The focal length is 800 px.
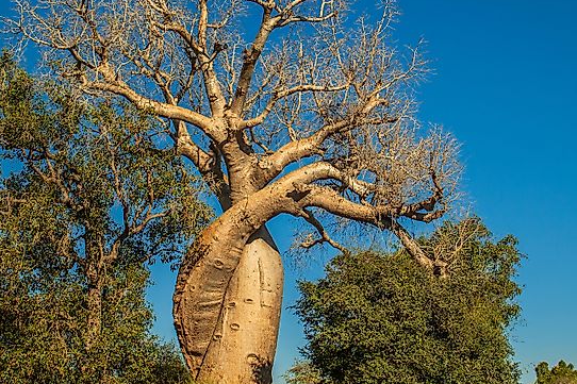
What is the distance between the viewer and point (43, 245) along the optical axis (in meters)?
12.2

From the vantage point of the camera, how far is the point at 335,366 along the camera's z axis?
12237mm

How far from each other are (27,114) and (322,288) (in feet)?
17.6

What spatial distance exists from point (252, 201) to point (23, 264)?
374 cm

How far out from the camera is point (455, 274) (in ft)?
45.3

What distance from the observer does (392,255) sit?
13.5m

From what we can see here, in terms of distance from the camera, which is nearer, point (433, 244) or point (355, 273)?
point (355, 273)

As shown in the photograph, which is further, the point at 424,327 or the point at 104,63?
the point at 104,63

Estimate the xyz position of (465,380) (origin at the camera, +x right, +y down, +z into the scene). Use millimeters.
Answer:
(2658, 2824, 12043)

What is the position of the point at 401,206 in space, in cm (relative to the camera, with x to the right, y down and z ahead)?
(200, 26, 1410)

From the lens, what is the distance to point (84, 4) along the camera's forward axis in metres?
14.4

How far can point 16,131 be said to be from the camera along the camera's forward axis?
40.5ft

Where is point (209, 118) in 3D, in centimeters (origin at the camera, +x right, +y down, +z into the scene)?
(-139, -129, 1396)

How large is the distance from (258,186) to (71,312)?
152 inches

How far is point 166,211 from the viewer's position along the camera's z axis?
12.9 metres

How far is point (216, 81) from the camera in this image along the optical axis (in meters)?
14.5

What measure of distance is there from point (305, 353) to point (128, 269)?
122 inches

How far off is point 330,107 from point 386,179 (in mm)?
1715

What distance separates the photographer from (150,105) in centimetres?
1371

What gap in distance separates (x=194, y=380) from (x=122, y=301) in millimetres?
1858
